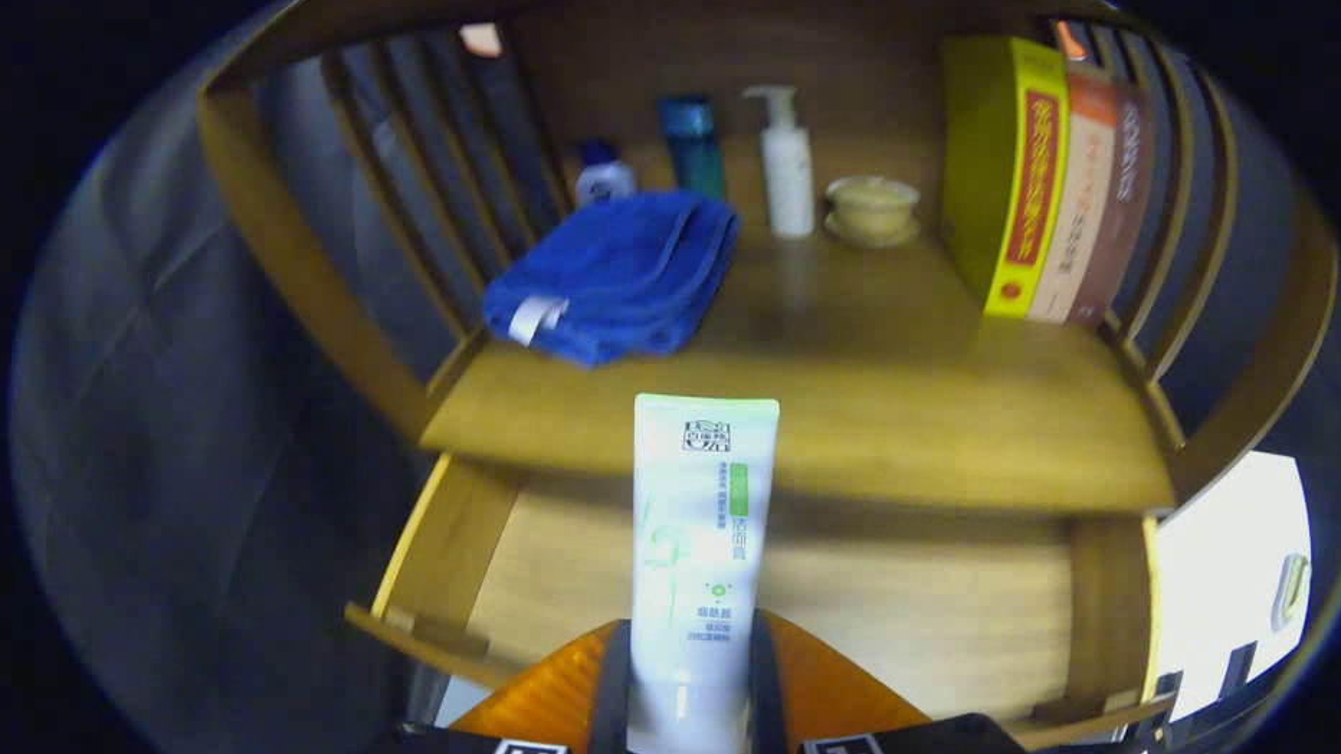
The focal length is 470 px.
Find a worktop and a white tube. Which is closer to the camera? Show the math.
Worktop: pixel (881, 393), depth ≈ 34.2 cm
White tube: pixel (701, 553), depth ≈ 11.6 cm
Depths: 11.6 < 34.2
Closer: white tube
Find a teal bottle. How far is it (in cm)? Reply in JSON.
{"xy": [694, 143], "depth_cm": 42.1}
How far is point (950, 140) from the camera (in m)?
0.36
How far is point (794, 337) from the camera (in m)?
0.40
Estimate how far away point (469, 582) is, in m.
0.43
